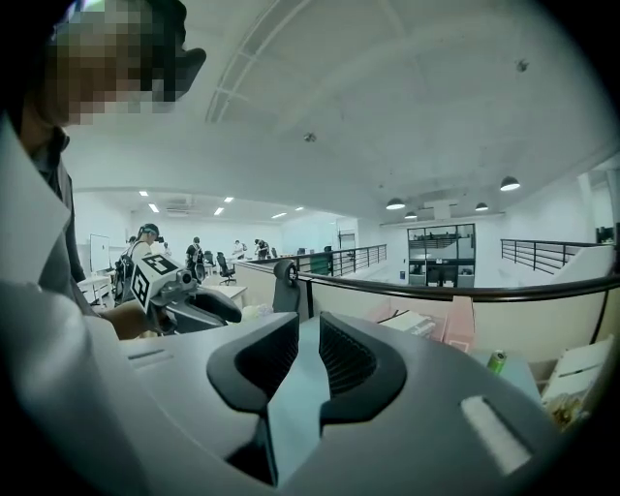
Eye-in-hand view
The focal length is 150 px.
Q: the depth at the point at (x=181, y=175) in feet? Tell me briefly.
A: Close to 5.4 feet.
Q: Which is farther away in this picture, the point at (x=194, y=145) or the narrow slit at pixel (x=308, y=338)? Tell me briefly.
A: Looks like the point at (x=194, y=145).
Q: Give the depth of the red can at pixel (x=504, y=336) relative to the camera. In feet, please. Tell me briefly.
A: I don't see any red can in this image.
